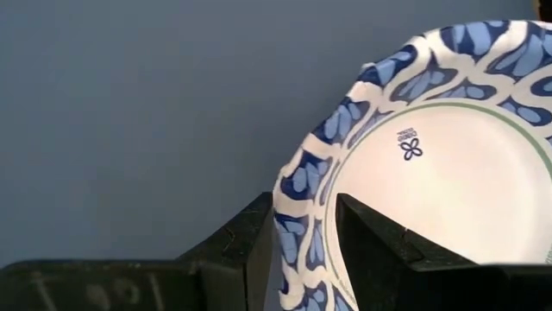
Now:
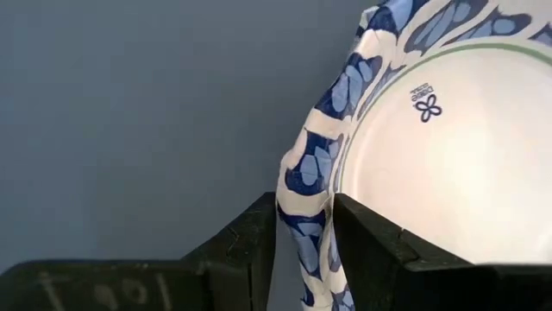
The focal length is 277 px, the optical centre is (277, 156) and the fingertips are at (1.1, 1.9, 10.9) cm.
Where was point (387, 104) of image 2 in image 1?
[376, 140]
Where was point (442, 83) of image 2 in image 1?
[425, 130]
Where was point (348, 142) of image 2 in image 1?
[339, 165]
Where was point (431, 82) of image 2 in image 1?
[415, 128]
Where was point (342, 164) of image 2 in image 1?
[332, 183]
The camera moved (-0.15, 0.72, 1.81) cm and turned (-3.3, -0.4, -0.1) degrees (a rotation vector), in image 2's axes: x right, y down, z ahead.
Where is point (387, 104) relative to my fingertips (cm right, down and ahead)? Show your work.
Match in image 1: (376, 140)
Lens distortion: small
With the camera's turn undone = (376, 140) rotated by (3.3, 0.4, 0.1) degrees = (379, 124)
Shift in y = 124 - 104 = 20 px
Pixels from centre = 124 - 156 = -32 px
Depth = (focal length * move down - pixels from centre * move ahead) / shift = (277 * 0.72 - (-32) * 1.81) / 20 = (199.44 - (-57.92)) / 20 = 257.36 / 20 = 12.9 cm
Right of the camera = (x - centre x) * depth / focal length = (387 - 277) * 12.9 / 277 = 5.1 cm
Down from the camera = (y - centre y) * depth / focal length = (104 - 156) * 12.9 / 277 = -2.4 cm
Offset = (right, down, depth) - fingertips = (5.1, -2.4, 12.9) - (1.1, 1.9, 10.9) = (4.0, -4.3, 2.0) cm
If I closed now, would that point be between the fingertips? no
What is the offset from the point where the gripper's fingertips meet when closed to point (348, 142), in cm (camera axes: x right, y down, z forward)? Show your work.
Match in image 1: (339, 165)
Lens distortion: small
With the camera's turn undone = (339, 165) rotated by (3.3, 0.4, 0.1) degrees = (341, 149)
Shift in x = 341 - 348 = -7 px, too small to triangulate
Depth: about 13.0 cm
Right of the camera = (x - centre x) * depth / focal length = (348 - 277) * 13.0 / 277 = 3.3 cm
Down from the camera = (y - centre y) * depth / focal length = (142 - 156) * 13.0 / 277 = -0.7 cm
Offset = (right, down, depth) - fingertips = (3.3, -0.7, 13.0) - (1.1, 1.9, 10.9) = (2.2, -2.6, 2.1) cm
If I closed now, would that point be between the fingertips? no
